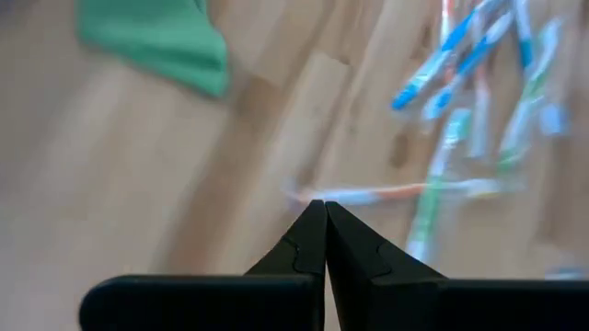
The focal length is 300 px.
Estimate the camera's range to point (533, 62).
Approximately 320 millimeters
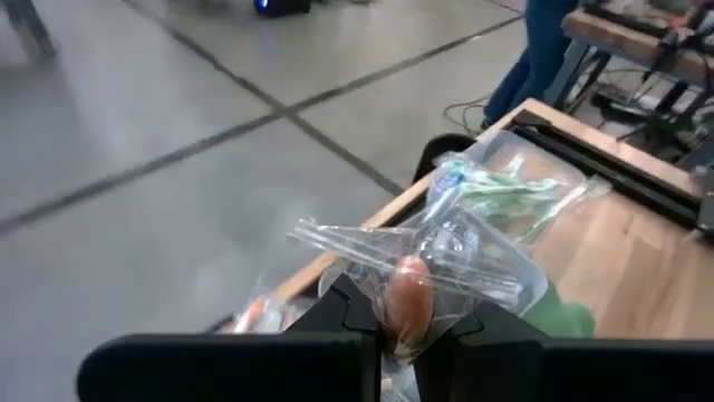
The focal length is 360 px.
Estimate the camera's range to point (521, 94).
Approximately 1902 millimeters
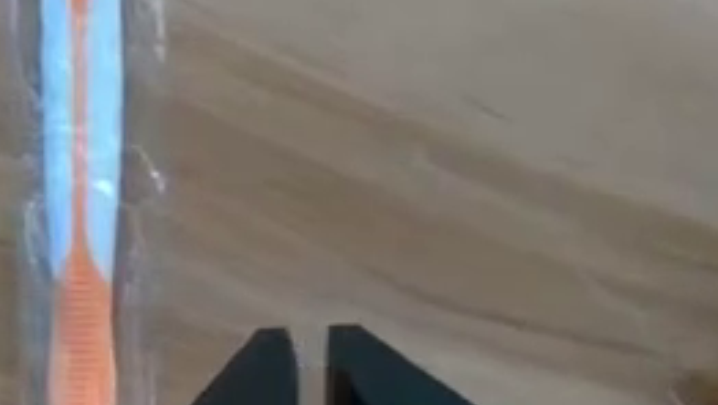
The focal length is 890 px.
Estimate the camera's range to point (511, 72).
Approximately 166 millimeters
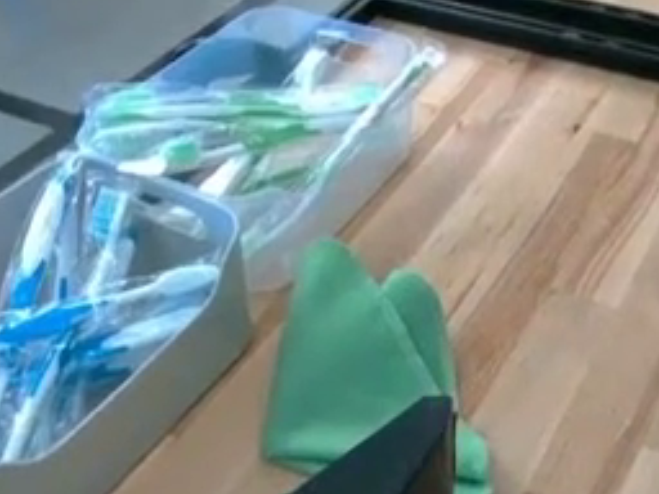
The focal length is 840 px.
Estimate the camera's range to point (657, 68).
Approximately 662 millimeters
